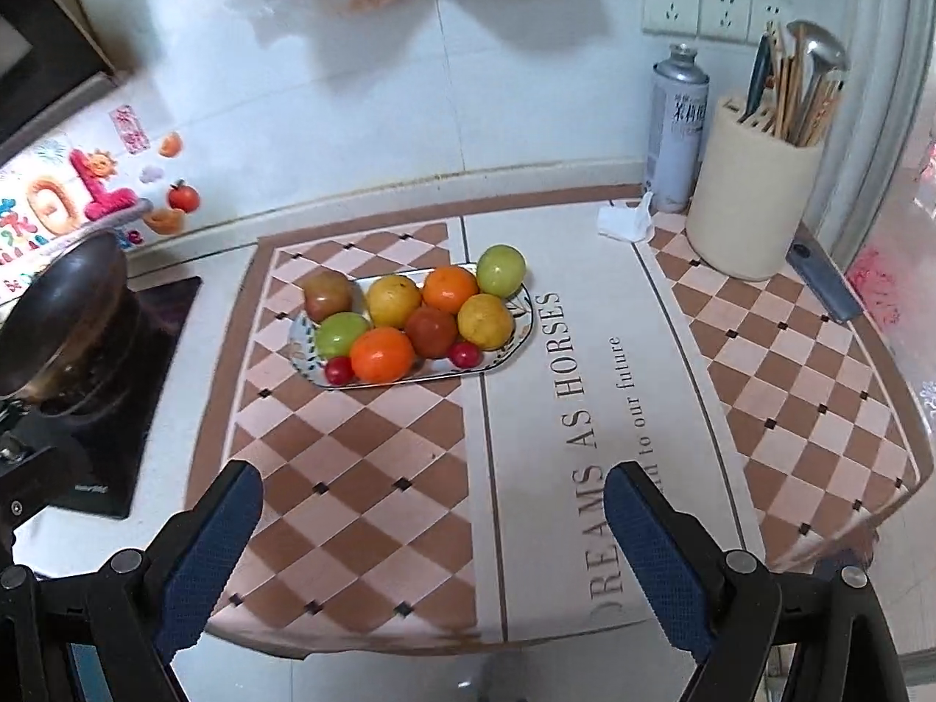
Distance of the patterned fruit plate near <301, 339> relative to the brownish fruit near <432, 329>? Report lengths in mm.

167 mm

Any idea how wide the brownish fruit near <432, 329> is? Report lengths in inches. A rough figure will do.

2 in

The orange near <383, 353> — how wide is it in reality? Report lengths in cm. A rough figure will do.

6 cm

